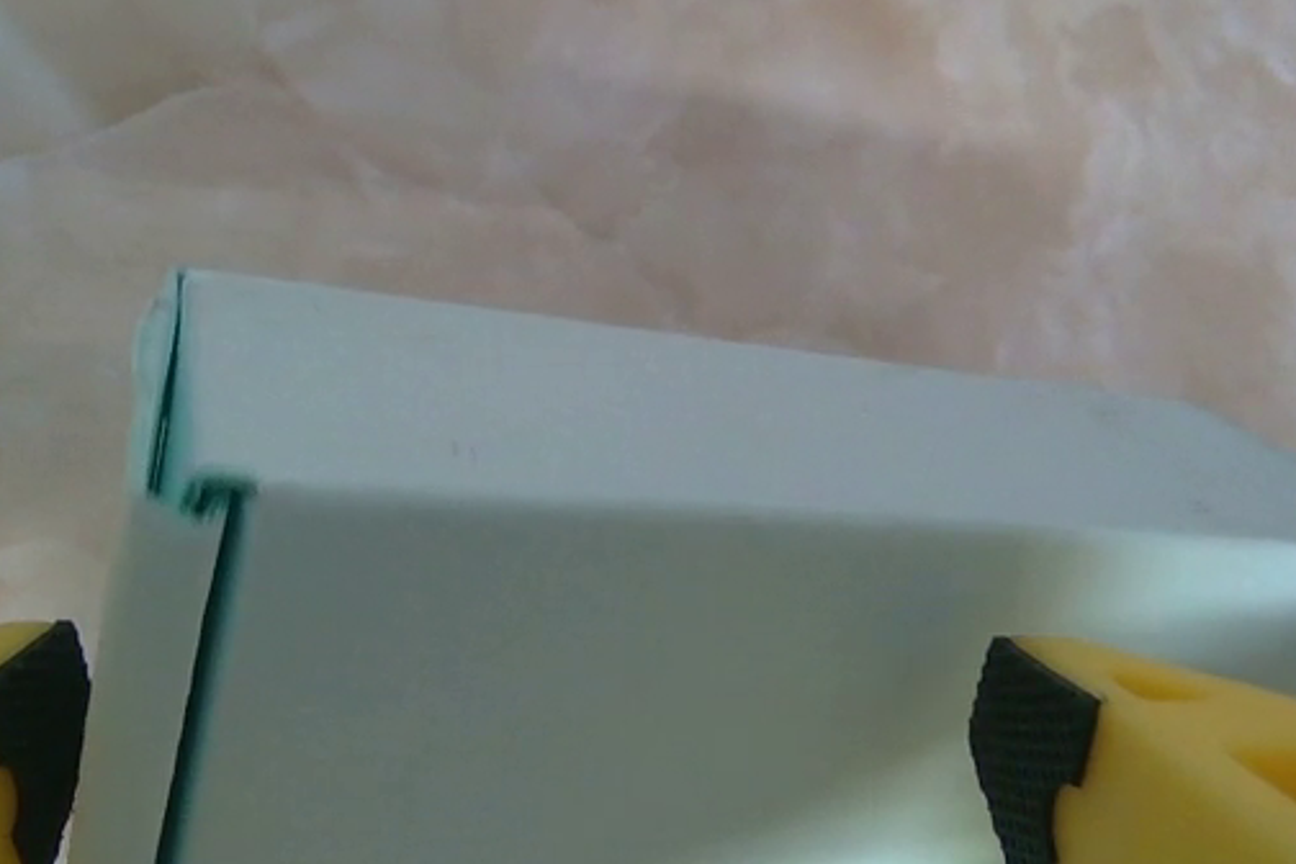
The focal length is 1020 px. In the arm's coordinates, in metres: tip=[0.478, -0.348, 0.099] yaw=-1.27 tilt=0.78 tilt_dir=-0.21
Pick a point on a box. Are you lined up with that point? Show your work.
Box: pixel (538, 618)
Going straight down, the gripper lands at: (534, 681)
Gap right in the picture ~ -0.004 m
Gap up in the picture ~ 0.008 m
Picture right, in the arm's axes = (cos(yaw), sin(yaw)) = (cos(-1.27), sin(-1.27)) = (0.296, -0.955)
Picture up, in the arm's axes = (-sin(yaw), cos(yaw)) = (0.955, 0.296)
Move = gap right * picture right + gap up * picture up = -0.004 * (0.296, -0.955) + 0.008 * (0.955, 0.296) = (0.006, 0.006) m
New position = tip + move = (0.478, -0.348) + (0.006, 0.006) = (0.484, -0.342) m
Length of the move = sqrt(0.006**2 + 0.006**2) = 0.008 m
Lined up (within 0.02 m)? 0.008 < 0.02, so yes
